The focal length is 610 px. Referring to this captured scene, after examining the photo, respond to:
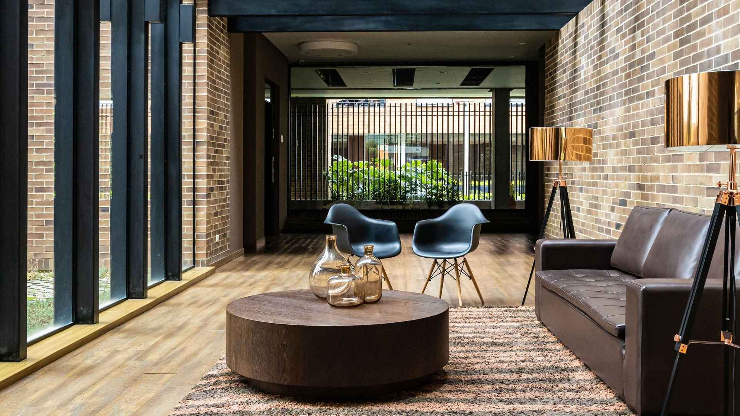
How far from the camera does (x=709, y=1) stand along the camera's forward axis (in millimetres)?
3854

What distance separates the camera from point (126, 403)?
8.76 ft

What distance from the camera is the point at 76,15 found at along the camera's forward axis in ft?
12.8

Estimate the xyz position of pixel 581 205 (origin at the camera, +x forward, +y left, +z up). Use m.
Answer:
(6.60, -2.28, 0.03)

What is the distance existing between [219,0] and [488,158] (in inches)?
303

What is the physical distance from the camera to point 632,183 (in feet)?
16.7

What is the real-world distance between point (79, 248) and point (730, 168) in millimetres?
3647

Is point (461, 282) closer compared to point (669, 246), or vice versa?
point (669, 246)

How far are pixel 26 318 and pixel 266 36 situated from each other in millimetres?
6445

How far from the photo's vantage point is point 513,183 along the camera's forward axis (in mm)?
12672

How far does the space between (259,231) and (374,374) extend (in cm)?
630

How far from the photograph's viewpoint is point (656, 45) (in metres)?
4.60

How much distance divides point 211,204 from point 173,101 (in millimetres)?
1268

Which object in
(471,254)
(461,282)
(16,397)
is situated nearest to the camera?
(16,397)

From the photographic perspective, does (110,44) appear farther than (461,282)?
No

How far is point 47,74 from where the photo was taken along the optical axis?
11.6ft

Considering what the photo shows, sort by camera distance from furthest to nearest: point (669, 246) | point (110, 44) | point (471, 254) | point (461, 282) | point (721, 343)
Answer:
point (471, 254)
point (461, 282)
point (110, 44)
point (669, 246)
point (721, 343)

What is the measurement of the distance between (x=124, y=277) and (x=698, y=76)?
13.7 ft

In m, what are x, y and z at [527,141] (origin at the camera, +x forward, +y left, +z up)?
(10.94, -2.82, 1.19)

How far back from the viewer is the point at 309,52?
9398 mm

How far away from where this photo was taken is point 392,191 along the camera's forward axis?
12.2 m

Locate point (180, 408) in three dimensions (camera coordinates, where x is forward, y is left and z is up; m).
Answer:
(2.58, 0.80, -0.85)
